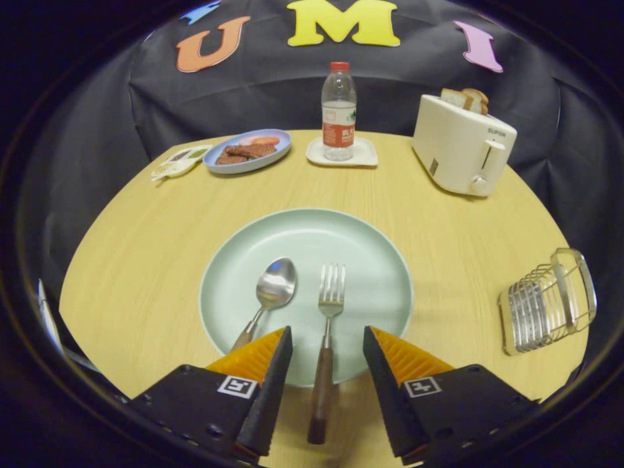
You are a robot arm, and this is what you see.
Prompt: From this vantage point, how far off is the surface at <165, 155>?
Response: Roughly 56 centimetres from the viewpoint.

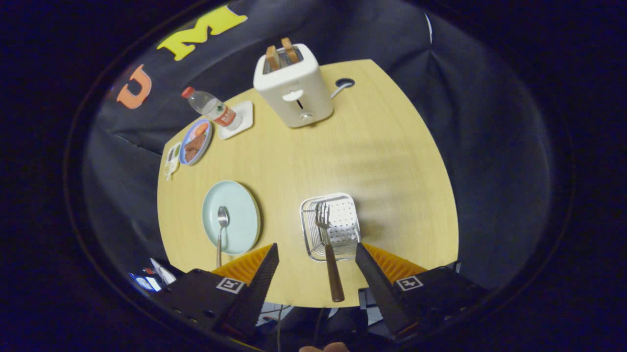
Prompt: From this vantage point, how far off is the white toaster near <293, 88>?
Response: Roughly 23 centimetres from the viewpoint.

